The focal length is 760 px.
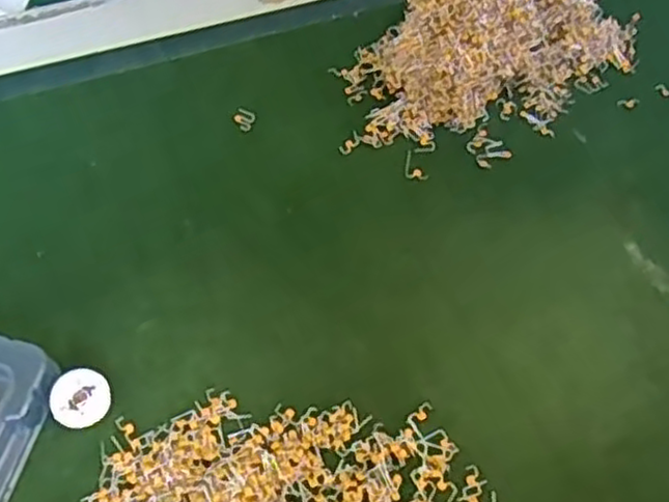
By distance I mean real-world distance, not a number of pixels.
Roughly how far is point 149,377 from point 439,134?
7.74 inches

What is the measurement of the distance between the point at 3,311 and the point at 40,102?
0.127 metres

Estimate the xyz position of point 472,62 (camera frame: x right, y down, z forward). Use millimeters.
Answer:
(72, -98, 392)

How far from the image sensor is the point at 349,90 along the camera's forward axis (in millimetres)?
418

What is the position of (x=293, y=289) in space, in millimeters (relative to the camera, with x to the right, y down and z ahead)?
(-19, 18, 349)

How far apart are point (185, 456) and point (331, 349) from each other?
77mm

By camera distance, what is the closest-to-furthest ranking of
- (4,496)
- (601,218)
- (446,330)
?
(4,496) → (446,330) → (601,218)

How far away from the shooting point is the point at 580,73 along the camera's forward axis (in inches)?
17.02

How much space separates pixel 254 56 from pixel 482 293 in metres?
0.186

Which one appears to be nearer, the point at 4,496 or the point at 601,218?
the point at 4,496

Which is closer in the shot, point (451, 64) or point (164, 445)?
point (164, 445)

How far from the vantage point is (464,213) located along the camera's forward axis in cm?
37.9

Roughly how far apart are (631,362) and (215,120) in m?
0.236

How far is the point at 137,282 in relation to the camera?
35.0cm

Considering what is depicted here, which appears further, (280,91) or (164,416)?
(280,91)

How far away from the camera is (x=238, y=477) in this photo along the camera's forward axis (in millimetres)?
298

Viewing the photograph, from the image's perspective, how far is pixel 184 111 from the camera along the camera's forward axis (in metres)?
0.401

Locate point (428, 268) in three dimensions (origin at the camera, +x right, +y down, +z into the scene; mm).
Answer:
(44, 8, 359)

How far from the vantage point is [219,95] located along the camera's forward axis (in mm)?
408

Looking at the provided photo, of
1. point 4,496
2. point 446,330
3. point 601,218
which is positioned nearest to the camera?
point 4,496

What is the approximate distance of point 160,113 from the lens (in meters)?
0.400

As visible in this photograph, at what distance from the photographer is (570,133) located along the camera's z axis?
0.414 metres

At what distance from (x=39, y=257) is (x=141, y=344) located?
0.068 meters
